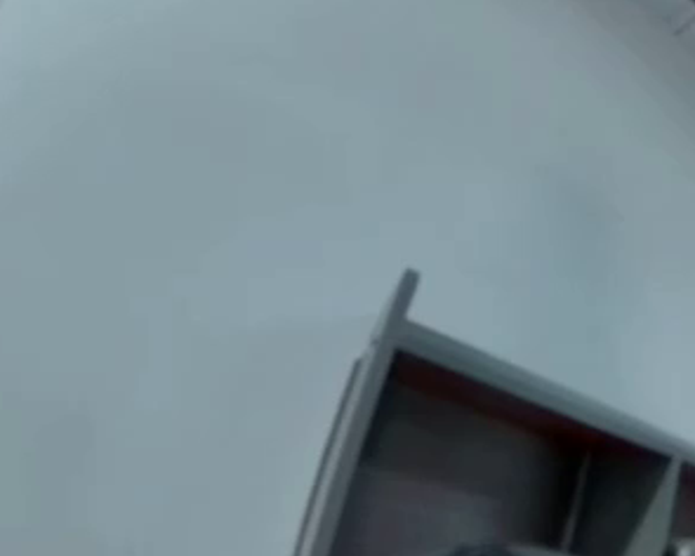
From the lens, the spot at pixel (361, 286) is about 390 millimetres away.
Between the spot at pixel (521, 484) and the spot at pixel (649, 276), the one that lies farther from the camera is the spot at pixel (649, 276).
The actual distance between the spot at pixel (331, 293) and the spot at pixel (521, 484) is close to 301 millimetres.
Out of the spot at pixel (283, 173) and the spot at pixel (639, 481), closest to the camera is the spot at pixel (639, 481).
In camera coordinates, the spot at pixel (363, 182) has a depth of 438 millimetres.
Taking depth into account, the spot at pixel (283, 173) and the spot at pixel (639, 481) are 518 millimetres apart.
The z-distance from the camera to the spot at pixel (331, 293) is 384 millimetres.
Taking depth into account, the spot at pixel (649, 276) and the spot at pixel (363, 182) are 475 millimetres apart.
